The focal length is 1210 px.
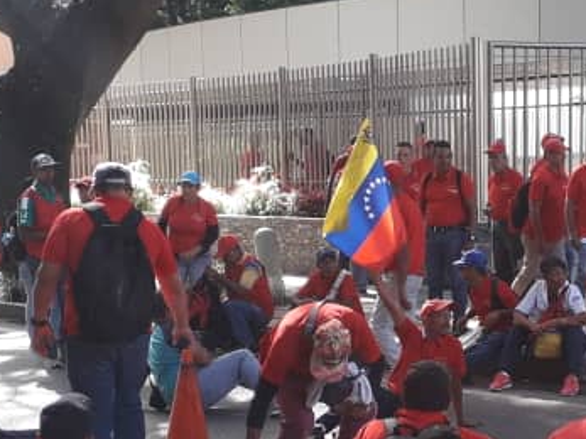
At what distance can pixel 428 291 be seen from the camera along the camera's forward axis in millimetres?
12975

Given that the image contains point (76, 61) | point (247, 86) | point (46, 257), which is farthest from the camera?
point (247, 86)

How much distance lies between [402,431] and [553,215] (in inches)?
273

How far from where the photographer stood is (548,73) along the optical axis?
48.0 ft

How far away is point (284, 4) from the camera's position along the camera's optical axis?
26.2 metres

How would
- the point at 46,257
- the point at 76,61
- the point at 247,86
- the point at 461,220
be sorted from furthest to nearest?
the point at 247,86 → the point at 76,61 → the point at 461,220 → the point at 46,257

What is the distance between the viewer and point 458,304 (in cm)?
1170

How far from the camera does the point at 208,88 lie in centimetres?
1970

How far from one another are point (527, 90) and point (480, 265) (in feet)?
17.6

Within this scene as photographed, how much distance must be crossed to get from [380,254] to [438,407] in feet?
9.67

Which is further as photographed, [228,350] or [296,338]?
[228,350]

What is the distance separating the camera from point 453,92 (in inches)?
606

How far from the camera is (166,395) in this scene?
29.5 feet

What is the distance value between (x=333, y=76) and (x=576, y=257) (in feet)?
22.2

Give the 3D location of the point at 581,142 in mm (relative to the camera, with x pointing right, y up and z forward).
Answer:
(3613, 966, 14825)

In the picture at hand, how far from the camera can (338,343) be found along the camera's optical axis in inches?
250

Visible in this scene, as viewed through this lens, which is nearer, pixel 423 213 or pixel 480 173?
pixel 423 213

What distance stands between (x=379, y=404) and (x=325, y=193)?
31.3ft

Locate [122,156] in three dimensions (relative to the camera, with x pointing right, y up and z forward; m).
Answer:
(-2.94, 1.10, 21.69)

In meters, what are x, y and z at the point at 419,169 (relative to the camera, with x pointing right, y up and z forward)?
(1.36, 0.53, 12.84)

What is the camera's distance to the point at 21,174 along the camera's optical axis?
15.0m

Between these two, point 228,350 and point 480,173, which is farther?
point 480,173

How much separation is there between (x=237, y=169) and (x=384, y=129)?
339cm
